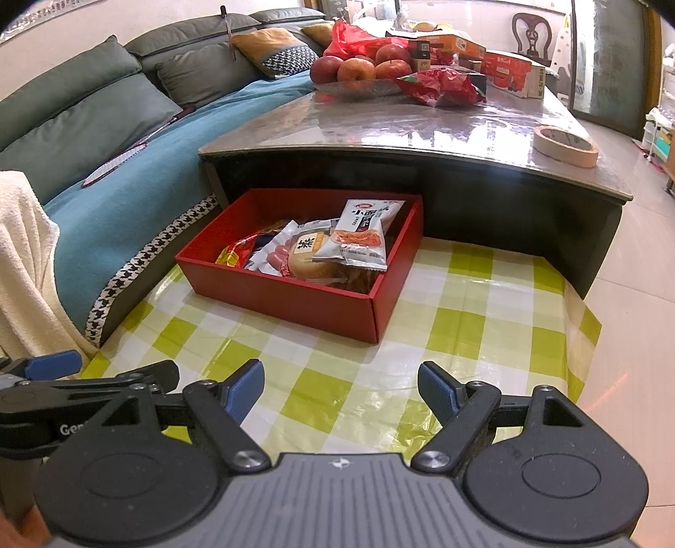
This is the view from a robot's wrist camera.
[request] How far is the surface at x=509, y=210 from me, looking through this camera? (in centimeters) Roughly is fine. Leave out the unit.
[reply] 33
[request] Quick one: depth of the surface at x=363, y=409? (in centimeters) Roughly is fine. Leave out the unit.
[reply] 28
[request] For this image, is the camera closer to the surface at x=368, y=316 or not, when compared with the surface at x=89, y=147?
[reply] yep
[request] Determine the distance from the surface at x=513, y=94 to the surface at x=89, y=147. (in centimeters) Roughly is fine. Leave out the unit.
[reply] 118
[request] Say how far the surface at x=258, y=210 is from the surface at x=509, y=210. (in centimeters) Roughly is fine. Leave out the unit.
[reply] 39
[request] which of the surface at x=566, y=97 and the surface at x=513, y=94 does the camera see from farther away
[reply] surface at x=566, y=97
